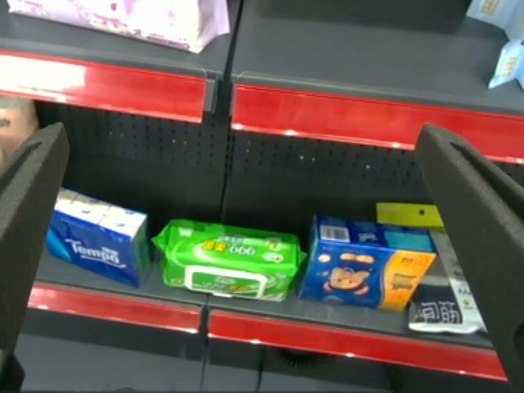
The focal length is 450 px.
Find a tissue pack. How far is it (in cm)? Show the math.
Location: (370, 261)
Opposite edges: (310, 257), (426, 271)
Size in the image = √((426 - 310)² + (271 - 257)²) = 117 px
Real size ≈ 15.8 cm
Depth = focal length × real size / size in the image = 450 × 15.8 / 117 = 60.8 cm
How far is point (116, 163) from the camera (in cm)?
83.2
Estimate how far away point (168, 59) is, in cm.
39.0
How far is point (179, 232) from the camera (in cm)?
62.9
